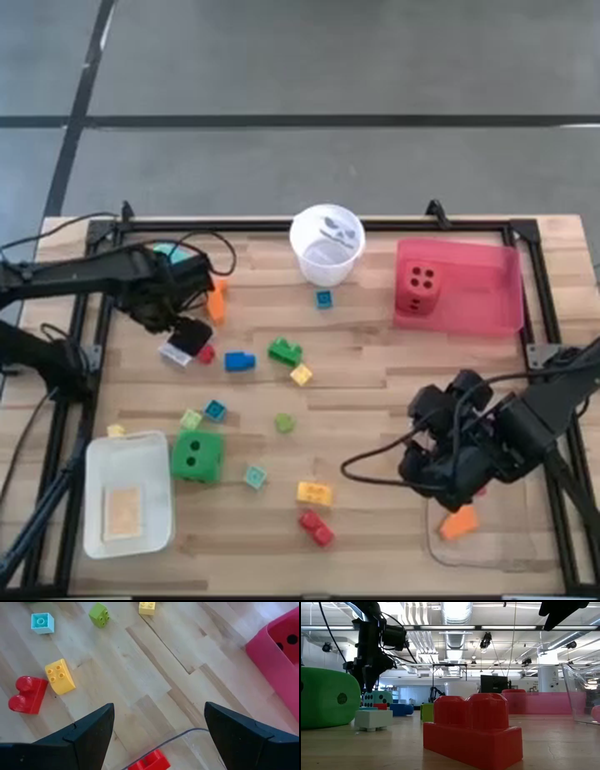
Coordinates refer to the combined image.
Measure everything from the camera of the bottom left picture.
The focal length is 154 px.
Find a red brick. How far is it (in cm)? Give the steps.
Position in the image: (27, 695)
Edges: (21, 712), (33, 677)
Apparent span = sqrt((33 - 21)^2 + (712 - 677)^2) = 37 px
Real span ≈ 6.0 cm
Distance from the camera = focal length * real span / apparent span = 154 * 6.0 / 37 = 25.0 cm
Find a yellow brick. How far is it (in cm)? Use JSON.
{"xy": [59, 676], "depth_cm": 26.6}
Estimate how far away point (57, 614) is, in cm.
31.5
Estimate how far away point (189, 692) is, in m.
0.292
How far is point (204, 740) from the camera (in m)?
0.274
